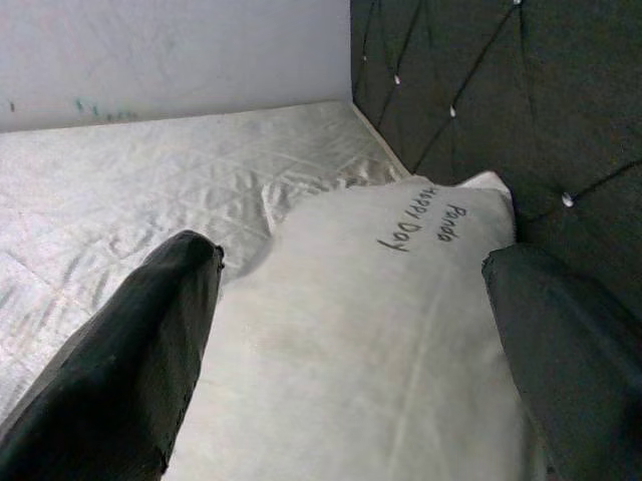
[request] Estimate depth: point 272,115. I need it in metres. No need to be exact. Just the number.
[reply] 1.26
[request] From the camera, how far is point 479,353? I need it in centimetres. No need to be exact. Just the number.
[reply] 32
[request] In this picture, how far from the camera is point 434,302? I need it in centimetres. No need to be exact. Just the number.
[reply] 35
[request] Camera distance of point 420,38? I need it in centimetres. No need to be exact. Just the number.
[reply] 76
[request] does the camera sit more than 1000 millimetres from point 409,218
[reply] No.
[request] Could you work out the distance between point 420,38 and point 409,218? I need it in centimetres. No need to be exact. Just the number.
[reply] 46
